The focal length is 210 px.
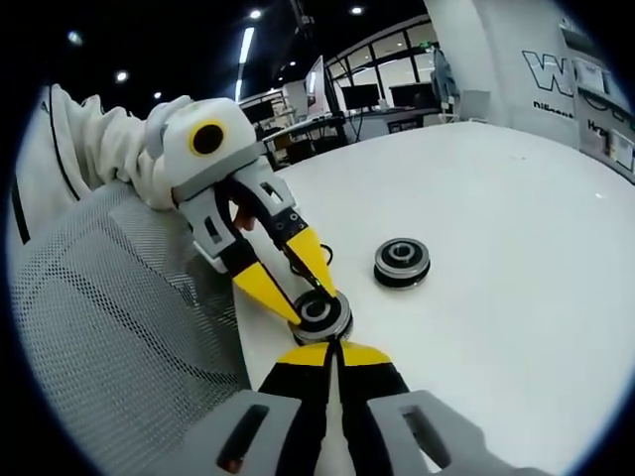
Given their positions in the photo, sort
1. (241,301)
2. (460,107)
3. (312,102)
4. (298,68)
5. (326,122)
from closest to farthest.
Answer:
1. (241,301)
2. (326,122)
3. (312,102)
4. (460,107)
5. (298,68)

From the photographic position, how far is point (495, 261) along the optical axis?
0.441 ft

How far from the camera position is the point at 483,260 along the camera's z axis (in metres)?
0.140

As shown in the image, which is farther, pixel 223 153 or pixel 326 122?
pixel 326 122

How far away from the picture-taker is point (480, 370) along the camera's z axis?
0.079m

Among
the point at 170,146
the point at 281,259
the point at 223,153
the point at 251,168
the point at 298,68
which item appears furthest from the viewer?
the point at 298,68

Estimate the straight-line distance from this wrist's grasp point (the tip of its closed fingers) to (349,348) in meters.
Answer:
0.034

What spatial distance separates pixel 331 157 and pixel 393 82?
13.201 ft

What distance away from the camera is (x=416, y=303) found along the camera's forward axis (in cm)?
13.3

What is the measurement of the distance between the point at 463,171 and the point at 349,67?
5203 mm

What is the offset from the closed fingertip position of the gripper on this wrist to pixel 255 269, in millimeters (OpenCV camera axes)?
(-50, -45, 4)

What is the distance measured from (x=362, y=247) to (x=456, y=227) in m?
0.100

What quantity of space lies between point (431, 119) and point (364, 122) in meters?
0.786

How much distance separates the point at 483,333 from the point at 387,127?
2.258 m

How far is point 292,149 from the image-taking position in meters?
3.440

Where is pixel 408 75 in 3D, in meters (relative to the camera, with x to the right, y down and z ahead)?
(1.448, -3.002, 2.651)

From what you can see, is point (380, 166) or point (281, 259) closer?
point (281, 259)

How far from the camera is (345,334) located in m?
0.123

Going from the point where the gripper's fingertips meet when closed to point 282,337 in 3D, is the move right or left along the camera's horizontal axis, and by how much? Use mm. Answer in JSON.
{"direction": "left", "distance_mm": 37}

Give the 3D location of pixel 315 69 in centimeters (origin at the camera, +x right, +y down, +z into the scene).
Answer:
(-5.0, -71.1, 64.1)

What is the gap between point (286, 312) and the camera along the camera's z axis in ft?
0.407

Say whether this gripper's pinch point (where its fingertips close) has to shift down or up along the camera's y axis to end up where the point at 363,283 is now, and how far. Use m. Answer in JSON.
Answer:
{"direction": "up", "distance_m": 0.031}

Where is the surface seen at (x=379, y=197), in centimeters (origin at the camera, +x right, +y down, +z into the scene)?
(7.1, -6.2, 27.5)

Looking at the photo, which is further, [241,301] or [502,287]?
[241,301]

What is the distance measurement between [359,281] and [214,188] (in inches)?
5.57

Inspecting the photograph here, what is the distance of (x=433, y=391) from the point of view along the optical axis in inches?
3.22

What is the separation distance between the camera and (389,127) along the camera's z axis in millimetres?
1891
